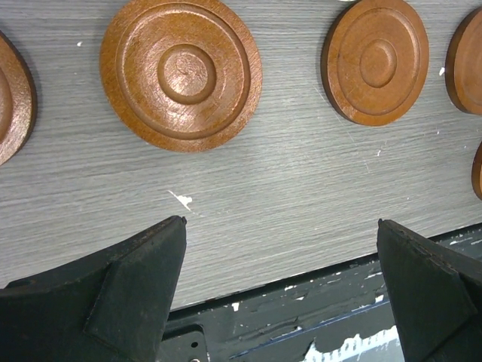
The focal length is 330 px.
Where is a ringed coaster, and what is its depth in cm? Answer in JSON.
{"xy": [181, 64], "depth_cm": 22.5}
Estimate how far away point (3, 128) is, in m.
0.20
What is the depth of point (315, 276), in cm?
34.2
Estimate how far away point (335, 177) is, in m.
0.31
